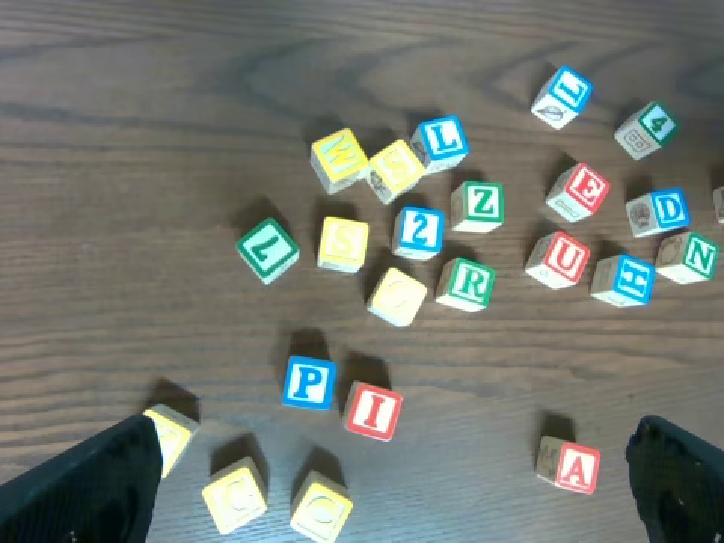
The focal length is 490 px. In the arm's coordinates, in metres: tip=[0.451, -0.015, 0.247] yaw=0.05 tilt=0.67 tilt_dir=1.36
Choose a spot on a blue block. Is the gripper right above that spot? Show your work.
Blue block: pixel (311, 371)
Spot straight below the gripper: (314, 390)
Offset right in the image: about -0.002 m
Offset up in the image: about 0.011 m
Image right, in the arm's axes = (cos(yaw), sin(yaw)) = (cos(0.05), sin(0.05)) = (0.999, 0.050)
Image up, in the arm's axes = (-sin(yaw), cos(yaw)) = (-0.050, 0.999)
Move = offset right * image right + offset up * image up = -0.002 * (0.999, 0.050) + 0.011 * (-0.050, 0.999) = (-0.003, 0.011) m
Target = tip + move = (0.451, -0.015) + (-0.003, 0.011) = (0.448, -0.004) m
Distance to move = sqrt((-0.003)^2 + 0.011^2) = 0.011 m
Lined up (within 0.02 m)? 0.011 < 0.02, so yes
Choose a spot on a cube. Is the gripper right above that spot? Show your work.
Cube: pixel (561, 98)
Spot straight below the gripper: (314, 390)
Offset right in the image: about 0.180 m
Offset up in the image: about 0.220 m
Image right, in the arm's axes = (cos(yaw), sin(yaw)) = (cos(0.05), sin(0.05)) = (0.999, 0.050)
Image up, in the arm's axes = (-sin(yaw), cos(yaw)) = (-0.050, 0.999)
Move = offset right * image right + offset up * image up = 0.180 * (0.999, 0.050) + 0.220 * (-0.050, 0.999) = (0.169, 0.229) m
Target = tip + move = (0.451, -0.015) + (0.169, 0.229) = (0.620, 0.214) m
Distance to move = sqrt(0.169^2 + 0.229^2) = 0.285 m
Lined up (within 0.02 m)? 0.285 >= 0.02, so no
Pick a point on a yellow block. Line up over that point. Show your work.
Yellow block: pixel (233, 496)
Spot straight below the gripper: (314, 390)
Offset right in the image: about -0.046 m
Offset up in the image: about -0.063 m
Image right, in the arm's axes = (cos(yaw), sin(yaw)) = (cos(0.05), sin(0.05)) = (0.999, 0.050)
Image up, in the arm's axes = (-sin(yaw), cos(yaw)) = (-0.050, 0.999)
Move = offset right * image right + offset up * image up = -0.046 * (0.999, 0.050) + (-0.063) * (-0.050, 0.999) = (-0.043, -0.065) m
Target = tip + move = (0.451, -0.015) + (-0.043, -0.065) = (0.408, -0.080) m
Distance to move = sqrt((-0.043)^2 + (-0.065)^2) = 0.078 m
Lined up before the move (within 0.02 m)? 0.078 >= 0.02, so no
